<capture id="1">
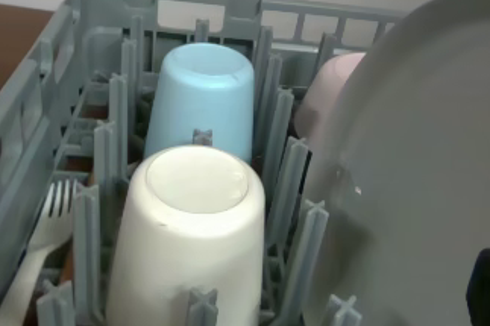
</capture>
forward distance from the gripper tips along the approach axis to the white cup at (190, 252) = 2.9 inches
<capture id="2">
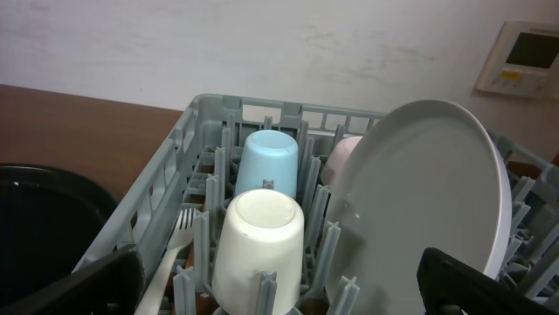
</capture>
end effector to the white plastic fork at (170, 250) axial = 5.7 inches
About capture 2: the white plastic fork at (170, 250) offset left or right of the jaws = left by 4.2 inches
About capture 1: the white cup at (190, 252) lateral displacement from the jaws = left by 0.5 inches
